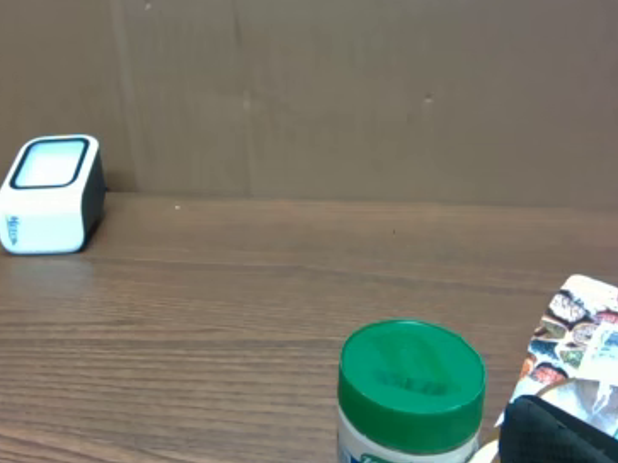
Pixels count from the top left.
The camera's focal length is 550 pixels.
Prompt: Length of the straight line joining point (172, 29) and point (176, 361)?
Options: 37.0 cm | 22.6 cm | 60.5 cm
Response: 37.0 cm

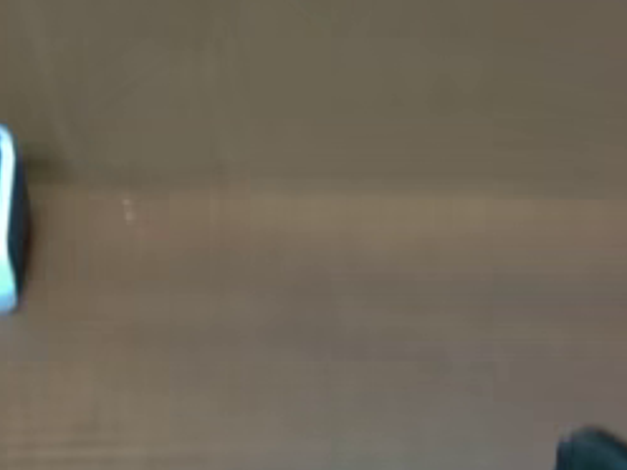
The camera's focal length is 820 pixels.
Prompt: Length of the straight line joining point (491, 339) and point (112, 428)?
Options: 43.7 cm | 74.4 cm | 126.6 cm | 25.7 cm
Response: 25.7 cm

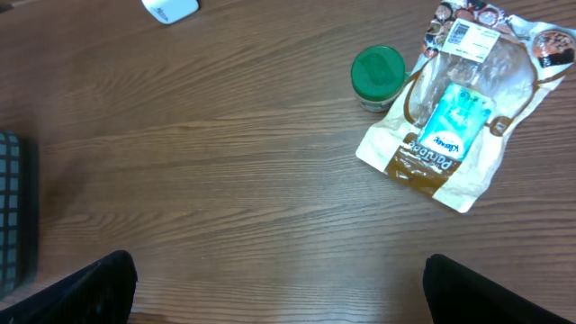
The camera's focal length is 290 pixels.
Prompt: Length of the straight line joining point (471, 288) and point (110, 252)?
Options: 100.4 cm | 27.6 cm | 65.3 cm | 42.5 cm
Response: 65.3 cm

